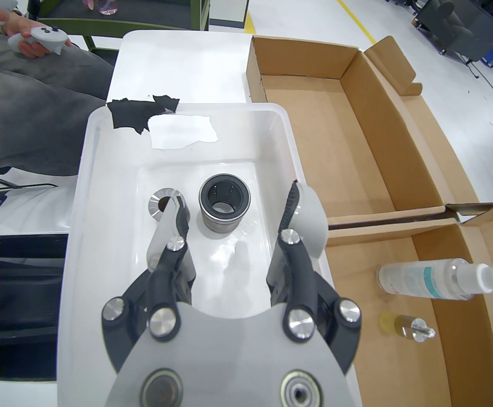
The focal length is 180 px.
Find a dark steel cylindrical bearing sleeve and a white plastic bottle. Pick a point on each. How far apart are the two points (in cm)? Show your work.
Dark steel cylindrical bearing sleeve: at (225, 202), depth ~ 24.0 cm
White plastic bottle: at (424, 277), depth ~ 17.7 cm
Difference in the image plane ~ 22.8 cm
Depth difference = 24.0 - 17.7 = 6.3 cm
Distance = sqrt(difference in the image plane**2 + depth difference**2) = sqrt(22.8**2 + 6.3**2) = 23.7 cm
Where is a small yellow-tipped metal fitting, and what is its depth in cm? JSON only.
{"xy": [408, 328], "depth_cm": 18.1}
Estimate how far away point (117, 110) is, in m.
0.175
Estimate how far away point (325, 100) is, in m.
0.353
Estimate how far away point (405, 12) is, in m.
2.551
